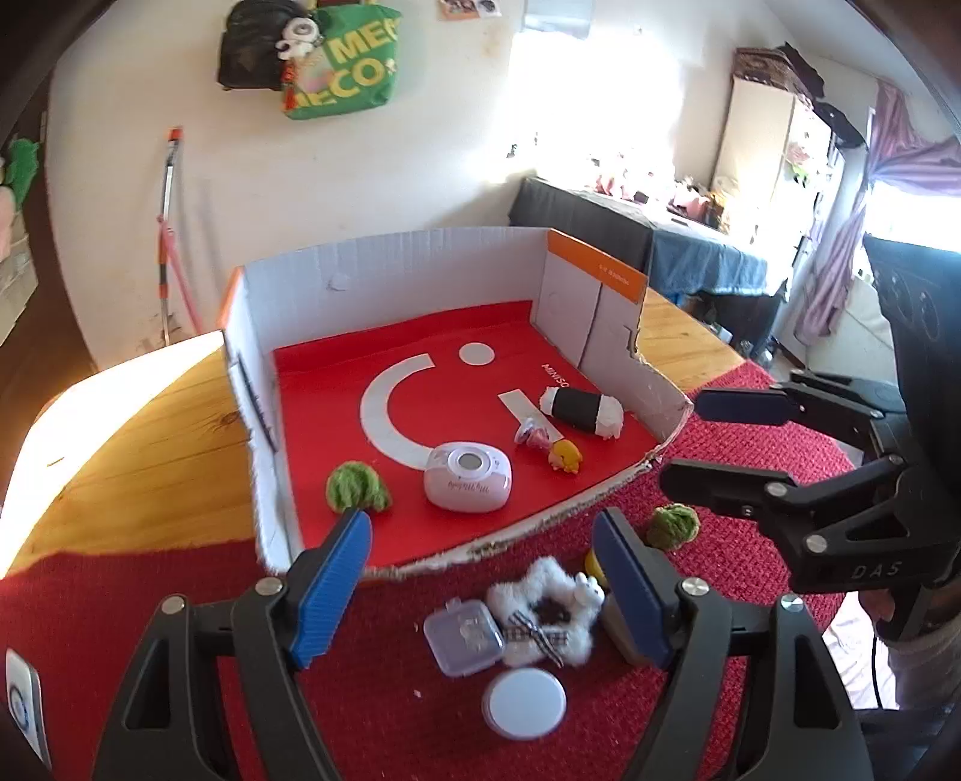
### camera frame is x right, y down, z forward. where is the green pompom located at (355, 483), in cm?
[-7.3, 4.1, 20.5]

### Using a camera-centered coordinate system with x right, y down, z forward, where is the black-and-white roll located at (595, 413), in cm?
[8.7, -0.1, 27.2]

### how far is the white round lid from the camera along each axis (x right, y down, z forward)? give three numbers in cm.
[2.1, 13.5, 13.2]

